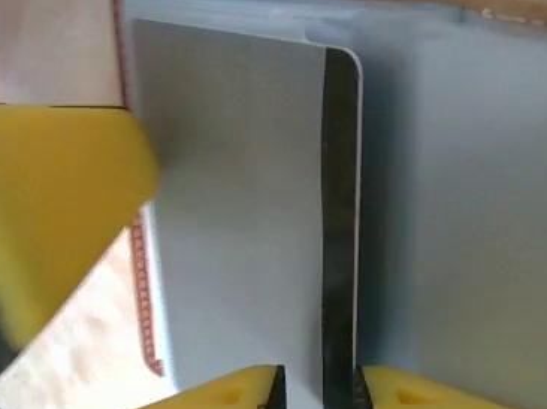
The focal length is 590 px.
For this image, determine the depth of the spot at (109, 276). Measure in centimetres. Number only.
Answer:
17.7
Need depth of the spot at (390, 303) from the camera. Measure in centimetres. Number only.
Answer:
9.1
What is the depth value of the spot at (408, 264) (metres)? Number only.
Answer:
0.087
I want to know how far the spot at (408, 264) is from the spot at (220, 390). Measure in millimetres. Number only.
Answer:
32
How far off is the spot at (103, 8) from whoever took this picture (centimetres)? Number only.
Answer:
13.6
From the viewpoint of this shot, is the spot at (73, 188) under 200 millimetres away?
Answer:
Yes
